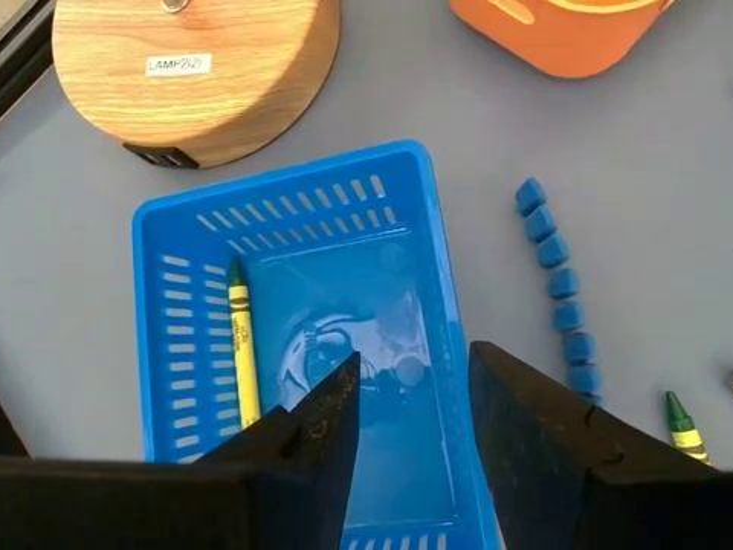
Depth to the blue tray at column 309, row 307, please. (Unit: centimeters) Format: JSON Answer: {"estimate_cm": 22.2}
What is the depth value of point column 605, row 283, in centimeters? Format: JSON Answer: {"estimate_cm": 20.0}
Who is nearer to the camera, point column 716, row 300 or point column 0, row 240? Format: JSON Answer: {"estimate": "point column 716, row 300"}
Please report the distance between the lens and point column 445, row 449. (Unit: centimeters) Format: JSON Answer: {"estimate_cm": 20.2}
